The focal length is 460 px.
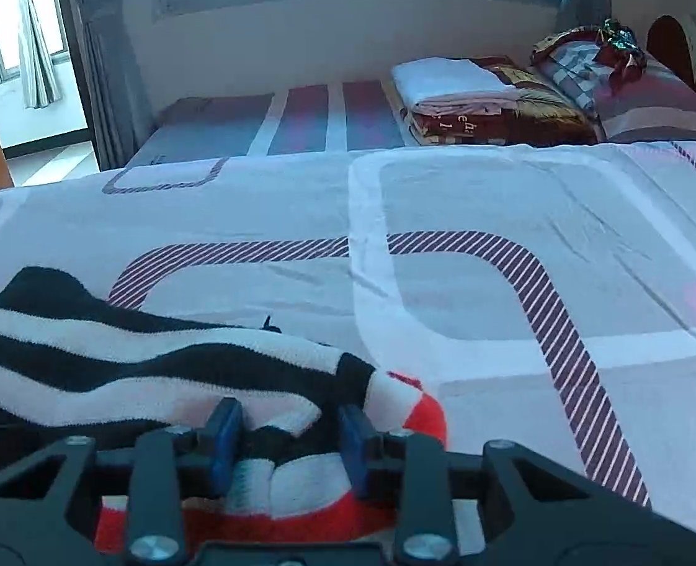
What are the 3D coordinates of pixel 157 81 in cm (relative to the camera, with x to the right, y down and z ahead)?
(-72.0, -80.2, 158.9)

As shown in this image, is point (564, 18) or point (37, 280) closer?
point (37, 280)

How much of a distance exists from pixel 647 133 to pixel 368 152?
42.43 inches

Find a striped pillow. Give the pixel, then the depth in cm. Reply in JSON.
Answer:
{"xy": [659, 102], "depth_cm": 101.9}

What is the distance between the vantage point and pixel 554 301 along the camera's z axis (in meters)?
0.237

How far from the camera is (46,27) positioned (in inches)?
102.57

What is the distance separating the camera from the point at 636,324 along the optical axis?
0.723ft

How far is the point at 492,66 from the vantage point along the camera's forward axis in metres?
1.351

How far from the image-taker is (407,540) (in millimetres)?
60

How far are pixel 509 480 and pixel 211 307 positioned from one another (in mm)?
191

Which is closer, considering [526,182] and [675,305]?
[675,305]

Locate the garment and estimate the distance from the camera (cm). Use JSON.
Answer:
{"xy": [118, 356], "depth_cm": 16.2}

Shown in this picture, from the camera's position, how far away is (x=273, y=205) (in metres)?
0.327

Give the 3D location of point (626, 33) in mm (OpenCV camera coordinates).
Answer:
(993, -879, 1240)

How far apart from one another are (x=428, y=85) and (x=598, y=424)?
1173 mm

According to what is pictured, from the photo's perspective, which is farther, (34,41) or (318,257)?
(34,41)

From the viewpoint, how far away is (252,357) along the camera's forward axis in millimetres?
138

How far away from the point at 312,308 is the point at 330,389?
105 mm

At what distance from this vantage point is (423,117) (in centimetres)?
111.3
